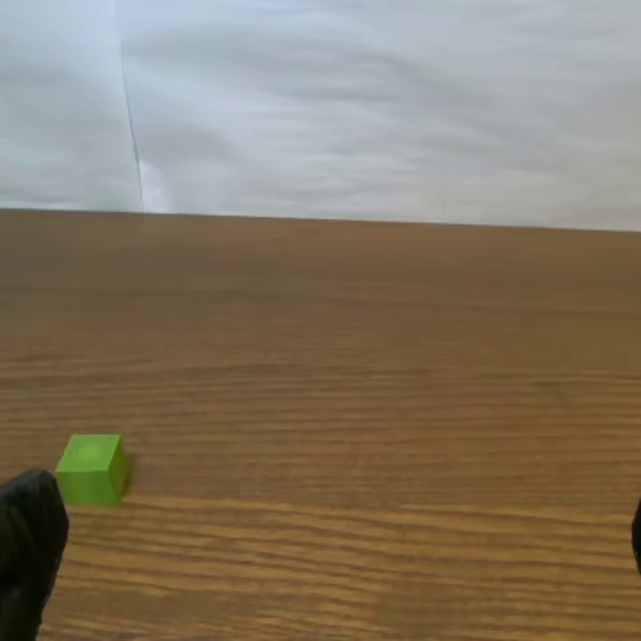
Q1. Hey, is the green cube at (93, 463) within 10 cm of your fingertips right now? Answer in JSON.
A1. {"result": false}

